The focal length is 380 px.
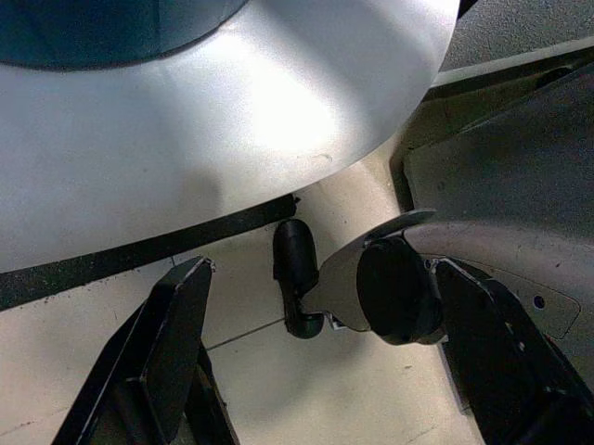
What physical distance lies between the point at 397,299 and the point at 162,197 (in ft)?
0.631

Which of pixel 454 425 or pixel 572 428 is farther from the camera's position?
pixel 454 425

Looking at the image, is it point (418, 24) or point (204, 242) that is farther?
point (204, 242)

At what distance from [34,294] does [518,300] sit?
633 mm

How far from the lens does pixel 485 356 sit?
85 millimetres

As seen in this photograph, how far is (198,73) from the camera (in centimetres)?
19.6

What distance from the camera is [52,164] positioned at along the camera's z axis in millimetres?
171

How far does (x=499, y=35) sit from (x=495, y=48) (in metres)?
0.033

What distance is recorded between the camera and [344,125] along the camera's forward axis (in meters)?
0.216

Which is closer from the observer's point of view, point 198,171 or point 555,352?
point 555,352

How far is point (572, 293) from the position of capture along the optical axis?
0.185m

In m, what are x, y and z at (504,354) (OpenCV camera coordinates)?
(0.044, 0.028, 0.079)

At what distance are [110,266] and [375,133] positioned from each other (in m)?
0.488

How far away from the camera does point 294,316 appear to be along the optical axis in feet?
2.048

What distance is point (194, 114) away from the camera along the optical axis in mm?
193

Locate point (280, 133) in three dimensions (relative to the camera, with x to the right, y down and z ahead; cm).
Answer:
(-0.8, -4.7, 20.5)

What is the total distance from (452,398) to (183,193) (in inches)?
28.74

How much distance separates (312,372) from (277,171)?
53.4 cm

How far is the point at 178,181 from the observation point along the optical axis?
0.186 meters

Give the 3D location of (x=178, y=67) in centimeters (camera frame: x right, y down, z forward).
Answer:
(-6.0, -7.9, 19.3)

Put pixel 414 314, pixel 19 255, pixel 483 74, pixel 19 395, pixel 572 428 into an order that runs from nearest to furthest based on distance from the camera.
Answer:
1. pixel 572 428
2. pixel 19 255
3. pixel 414 314
4. pixel 19 395
5. pixel 483 74

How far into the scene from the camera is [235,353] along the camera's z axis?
0.606m

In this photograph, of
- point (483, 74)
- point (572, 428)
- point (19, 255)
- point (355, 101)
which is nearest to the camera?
point (572, 428)
